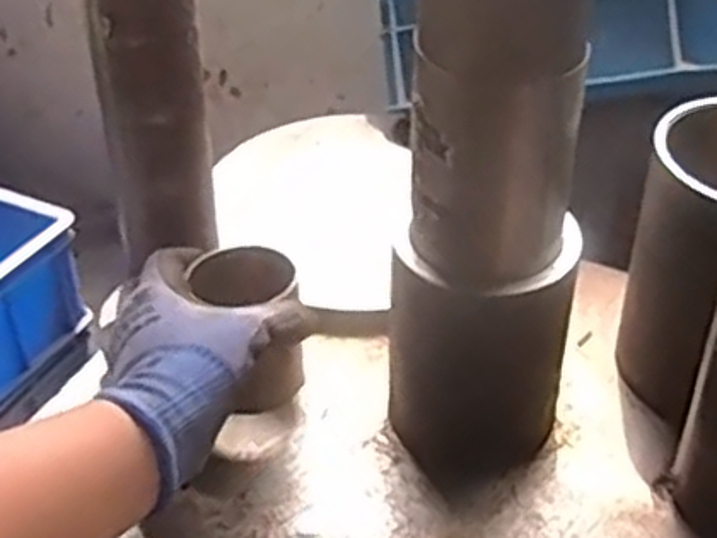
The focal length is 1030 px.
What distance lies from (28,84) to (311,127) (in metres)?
0.82

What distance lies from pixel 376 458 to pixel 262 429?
3.04 inches

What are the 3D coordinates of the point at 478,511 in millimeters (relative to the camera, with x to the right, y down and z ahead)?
(76, 148, 640)

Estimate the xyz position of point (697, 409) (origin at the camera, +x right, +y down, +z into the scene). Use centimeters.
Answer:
(19.9, 8.2, 59.2)

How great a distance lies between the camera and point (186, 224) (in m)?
0.69

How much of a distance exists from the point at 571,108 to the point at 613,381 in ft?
0.86

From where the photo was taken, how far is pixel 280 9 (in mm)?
1291

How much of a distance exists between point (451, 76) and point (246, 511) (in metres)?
0.29

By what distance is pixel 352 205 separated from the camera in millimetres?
926

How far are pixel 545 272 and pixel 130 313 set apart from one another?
0.24 meters

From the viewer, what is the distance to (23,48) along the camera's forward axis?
1.56m

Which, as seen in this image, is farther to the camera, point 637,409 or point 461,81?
point 637,409

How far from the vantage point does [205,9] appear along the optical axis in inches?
51.70

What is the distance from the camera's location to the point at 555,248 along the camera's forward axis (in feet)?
1.91

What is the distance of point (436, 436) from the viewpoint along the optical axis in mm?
648

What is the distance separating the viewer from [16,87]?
1.59 metres

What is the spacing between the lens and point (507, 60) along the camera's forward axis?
49.4 cm

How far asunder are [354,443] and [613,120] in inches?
15.19

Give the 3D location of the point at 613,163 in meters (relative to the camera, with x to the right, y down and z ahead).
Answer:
(0.232, -0.096, 0.908)
